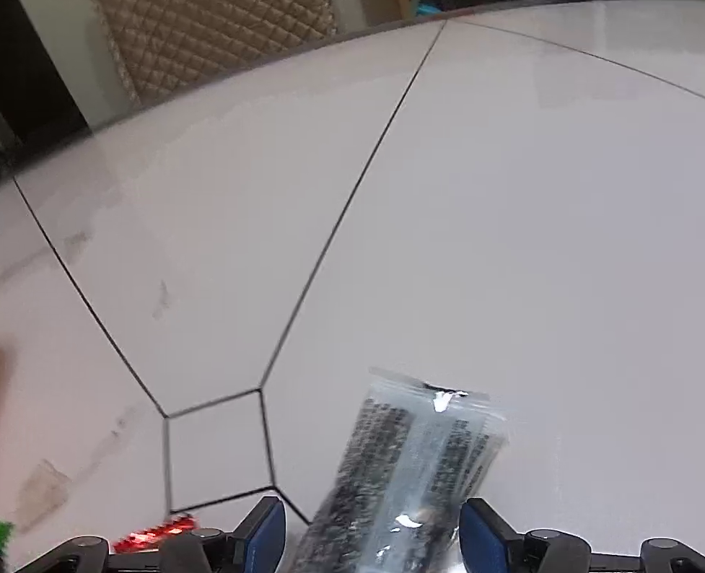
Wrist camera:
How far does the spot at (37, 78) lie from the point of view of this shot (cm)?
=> 241 cm
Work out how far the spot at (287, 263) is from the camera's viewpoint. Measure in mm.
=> 263 mm
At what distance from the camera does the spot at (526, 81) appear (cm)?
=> 34 cm
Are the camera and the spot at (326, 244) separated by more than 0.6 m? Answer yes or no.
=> no
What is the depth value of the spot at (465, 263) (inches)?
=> 9 in
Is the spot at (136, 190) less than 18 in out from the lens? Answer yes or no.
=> yes
